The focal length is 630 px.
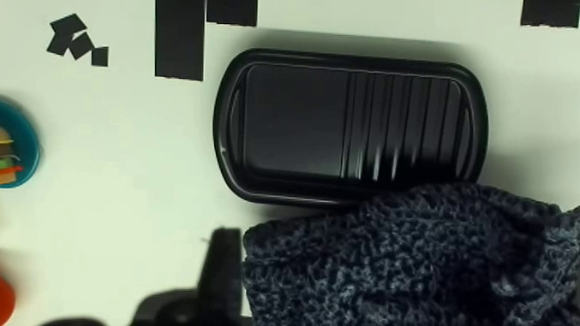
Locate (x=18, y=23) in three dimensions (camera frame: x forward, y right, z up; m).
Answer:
(0.648, -0.280, 0.144)

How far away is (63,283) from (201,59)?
32.9 cm

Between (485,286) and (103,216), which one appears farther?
(103,216)

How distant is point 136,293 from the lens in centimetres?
73.5

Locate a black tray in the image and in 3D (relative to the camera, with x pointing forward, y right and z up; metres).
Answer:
(292, 117), at (0.623, 0.002, 0.045)

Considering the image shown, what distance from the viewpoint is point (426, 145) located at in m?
0.608

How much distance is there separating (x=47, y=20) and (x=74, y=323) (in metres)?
0.601

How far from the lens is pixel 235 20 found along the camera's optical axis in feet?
2.013

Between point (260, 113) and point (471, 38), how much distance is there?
0.698 feet

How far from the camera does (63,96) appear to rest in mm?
667

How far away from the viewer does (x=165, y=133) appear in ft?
2.172

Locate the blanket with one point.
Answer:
[370,288]

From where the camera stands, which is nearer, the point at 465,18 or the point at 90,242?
the point at 465,18

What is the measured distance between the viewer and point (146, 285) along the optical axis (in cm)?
72.8

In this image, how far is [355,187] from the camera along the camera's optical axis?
62.8cm

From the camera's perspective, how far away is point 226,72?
0.602 m

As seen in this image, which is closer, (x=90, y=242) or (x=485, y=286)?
(x=485, y=286)

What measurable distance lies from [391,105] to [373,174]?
0.071 metres

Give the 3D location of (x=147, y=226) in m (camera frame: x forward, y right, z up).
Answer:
(0.702, -0.159, -0.071)
